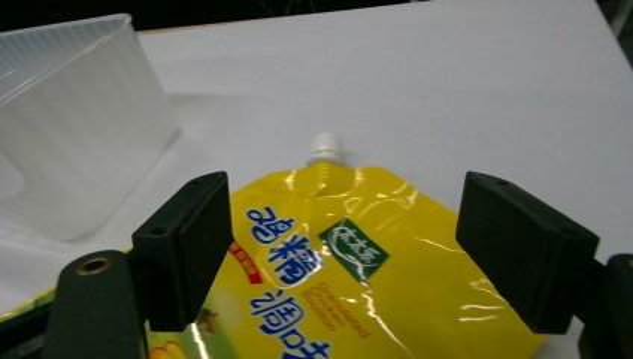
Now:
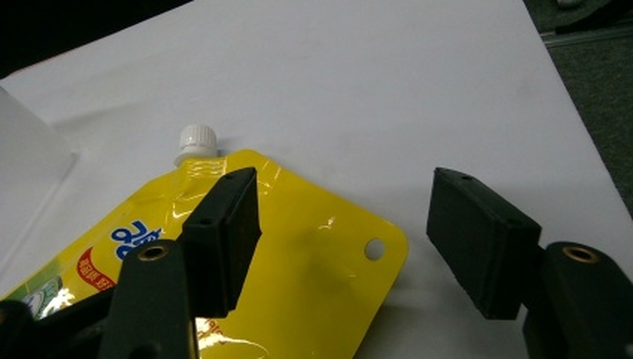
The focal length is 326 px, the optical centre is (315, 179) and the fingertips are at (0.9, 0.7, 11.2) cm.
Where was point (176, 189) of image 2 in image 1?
[309, 187]
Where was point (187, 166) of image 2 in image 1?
[319, 169]
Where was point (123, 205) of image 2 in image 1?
[250, 188]
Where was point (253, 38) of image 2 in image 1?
[366, 65]
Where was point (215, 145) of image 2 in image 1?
[344, 156]
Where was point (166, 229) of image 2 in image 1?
[299, 220]
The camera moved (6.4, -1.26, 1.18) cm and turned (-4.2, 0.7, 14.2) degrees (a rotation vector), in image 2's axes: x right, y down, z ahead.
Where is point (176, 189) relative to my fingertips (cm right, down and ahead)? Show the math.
Same point in image 1: (309, 187)
Lens distortion: small
Without the rotation = (309, 187) rotated by (4.2, -0.7, -14.2) degrees = (304, 165)
Disparity in x = 304 − 176 = 128 px
Pixels from centre = 304 − 315 = -11 px
Depth = (focal length × move right − pixels from centre × move ahead) ÷ disparity = (326 × 6.4 − (-11) × 1.18) ÷ 128 = (2086.4 − (-12.98)) ÷ 128 = 2099.38 ÷ 128 = 16.4 cm
Right of the camera = (x − centre x) × depth ÷ focal length = (176 − 315) × 16.4 ÷ 326 = -7.0 cm
Down from the camera = (y − centre y) × depth ÷ focal length = (189 − 179) × 16.4 ÷ 326 = 0.5 cm
Offset = (right, down, depth) − fingertips = (-7.0, 0.5, 16.4) − (0.9, 0.7, 11.2) = (-7.9, -0.2, 5.2) cm
Between the fingers? no
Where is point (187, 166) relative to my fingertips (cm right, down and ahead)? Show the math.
Same point in image 1: (319, 169)
Lens distortion: small
Without the rotation = (319, 169) rotated by (4.2, -0.7, -14.2) degrees = (310, 145)
Disparity in x = 310 − 187 = 123 px
Pixels from centre = 310 − 315 = -5 px
Depth = (focal length × move right − pixels from centre × move ahead) ÷ disparity = (326 × 6.4 − (-5) × 1.18) ÷ 123 = (2086.4 − (-5.9)) ÷ 123 = 2092.3 ÷ 123 = 17.0 cm
Right of the camera = (x − centre x) × depth ÷ focal length = (187 − 315) × 17.0 ÷ 326 = -6.7 cm
Down from the camera = (y − centre y) × depth ÷ focal length = (166 − 179) × 17.0 ÷ 326 = -0.7 cm
Offset = (right, down, depth) − fingertips = (-6.7, -0.7, 17.0) − (0.9, 0.7, 11.2) = (-7.6, -1.4, 5.8) cm
Between the fingers? no
